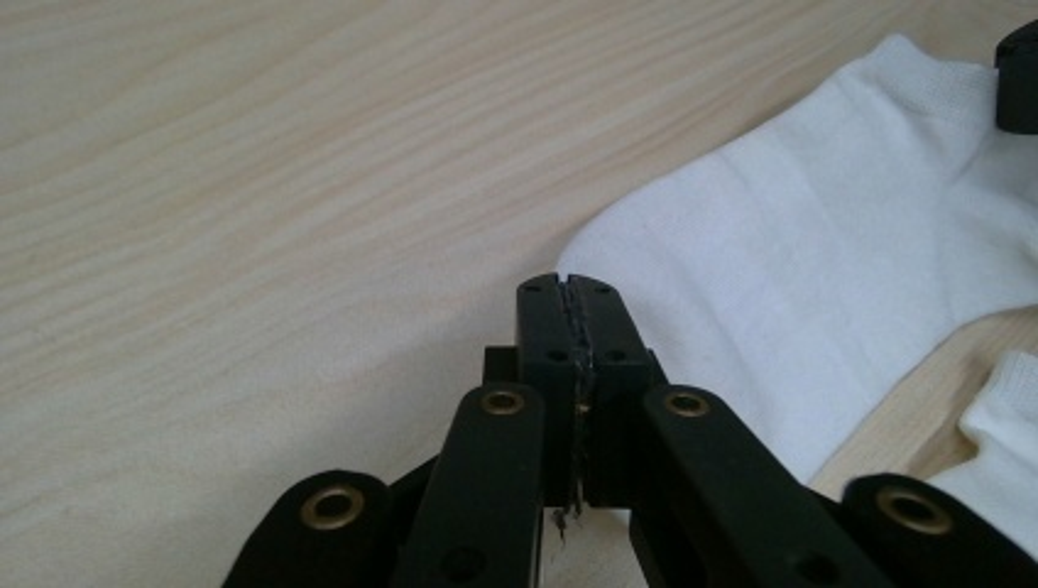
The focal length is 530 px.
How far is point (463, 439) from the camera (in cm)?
6.6
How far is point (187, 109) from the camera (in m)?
0.154
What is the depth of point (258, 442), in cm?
11.8
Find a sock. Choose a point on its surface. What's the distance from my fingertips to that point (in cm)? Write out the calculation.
Where the fingertips would meet: pixel (564, 329), depth ≈ 11.4 cm
Sock: pixel (801, 258), depth ≈ 15.1 cm
Forward = object depth − fingertip depth = 15.1 − 11.4 = 3.7 cm
Right of the fingertips ≈ 7.1 cm
Down from the fingertips ≈ -1.8 cm
Straight-line distance = √(forward² + right² + down²) = √(3.7² + 7.1² + (-1.8)²) = 8.2 cm
